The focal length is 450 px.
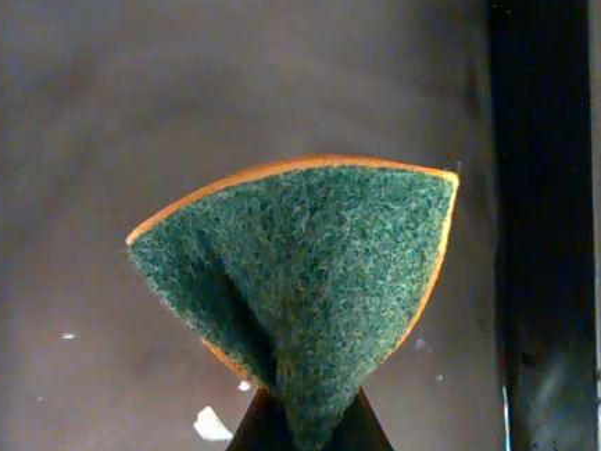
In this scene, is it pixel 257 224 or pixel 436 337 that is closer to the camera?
pixel 257 224

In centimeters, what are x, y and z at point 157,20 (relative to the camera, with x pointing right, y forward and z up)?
(-4.1, 13.1, 6.0)

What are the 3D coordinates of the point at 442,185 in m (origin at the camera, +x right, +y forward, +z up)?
(0.026, 0.081, 0.007)

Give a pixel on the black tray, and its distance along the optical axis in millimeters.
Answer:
(35,183), 135 millimeters

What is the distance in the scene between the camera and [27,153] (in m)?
0.135

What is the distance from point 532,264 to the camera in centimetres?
12.0

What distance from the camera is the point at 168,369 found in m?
0.139

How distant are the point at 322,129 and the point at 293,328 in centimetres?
7.3

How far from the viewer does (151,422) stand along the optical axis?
14.0 cm

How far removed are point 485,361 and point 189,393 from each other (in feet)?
0.300

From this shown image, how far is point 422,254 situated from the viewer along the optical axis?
0.080 meters

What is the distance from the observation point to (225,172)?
13.4cm

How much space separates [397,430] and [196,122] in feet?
0.367

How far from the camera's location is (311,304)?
0.076 metres

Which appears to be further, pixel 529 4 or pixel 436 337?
pixel 436 337

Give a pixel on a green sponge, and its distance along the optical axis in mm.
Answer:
(307, 287), 76 mm

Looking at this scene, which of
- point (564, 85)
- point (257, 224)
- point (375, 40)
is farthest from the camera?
point (375, 40)

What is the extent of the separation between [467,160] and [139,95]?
0.098 metres

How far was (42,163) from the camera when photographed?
13.5cm
